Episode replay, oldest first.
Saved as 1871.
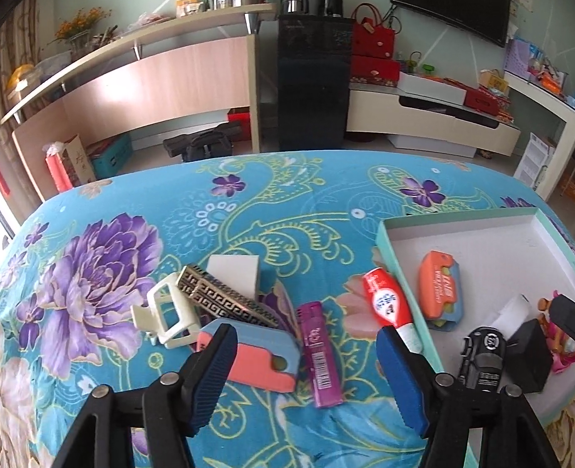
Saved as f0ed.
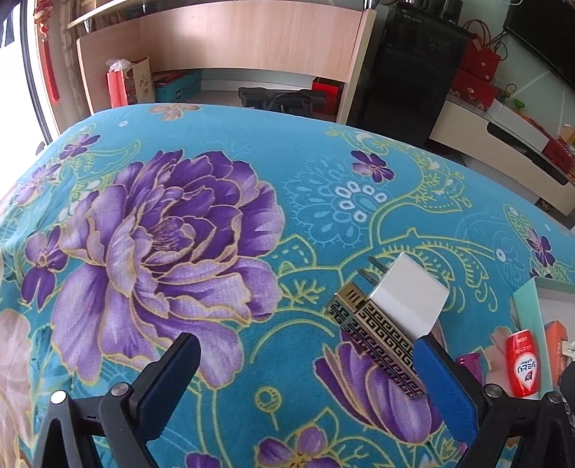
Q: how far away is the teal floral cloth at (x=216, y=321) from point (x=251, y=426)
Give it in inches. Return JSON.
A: {"estimate_in": 2.4}
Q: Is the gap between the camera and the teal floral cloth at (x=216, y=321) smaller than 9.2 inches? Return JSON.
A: {"estimate": true}
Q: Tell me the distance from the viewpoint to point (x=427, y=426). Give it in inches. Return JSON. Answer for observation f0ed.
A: {"estimate_in": 4.0}
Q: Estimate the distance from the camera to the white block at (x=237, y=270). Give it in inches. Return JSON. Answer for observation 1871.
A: {"estimate_in": 7.8}
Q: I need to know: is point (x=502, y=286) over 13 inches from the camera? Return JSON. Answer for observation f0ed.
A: {"estimate": false}
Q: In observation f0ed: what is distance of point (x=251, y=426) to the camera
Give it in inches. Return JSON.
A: {"estimate_in": 3.9}
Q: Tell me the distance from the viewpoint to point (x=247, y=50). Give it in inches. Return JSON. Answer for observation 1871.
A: {"estimate_in": 26.5}
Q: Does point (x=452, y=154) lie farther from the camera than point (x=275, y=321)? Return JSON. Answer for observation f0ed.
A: {"estimate": true}
